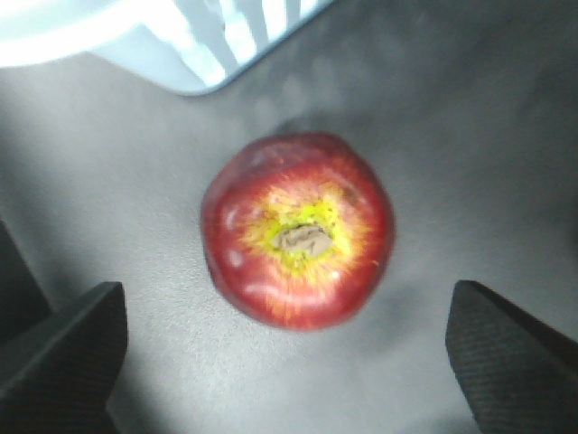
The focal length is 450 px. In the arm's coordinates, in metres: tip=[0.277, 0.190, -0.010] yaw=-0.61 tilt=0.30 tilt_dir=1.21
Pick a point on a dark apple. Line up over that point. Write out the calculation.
Dark apple: at (298, 216)
Going straight down, the gripper lands at: (292, 302)
Error right in the image ≈ 0.000 m
Error up in the image ≈ 0.026 m
Image right, in the arm's axes = (cos(yaw), sin(yaw)) = (cos(-0.61), sin(-0.61)) = (0.820, -0.573)
Image up, in the arm's axes = (-sin(yaw), cos(yaw)) = (0.573, 0.820)
Move = error right * image right + error up * image up = 0.000 * (0.820, -0.573) + 0.026 * (0.573, 0.820) = (0.015, 0.021) m
Target = tip + move = (0.277, 0.190) + (0.015, 0.021) = (0.292, 0.211) m
Length of the move = sqrt(0.015^2 + 0.021^2) = 0.026 m
Already lined up (within 0.02 m)? 0.026 >= 0.02, so no
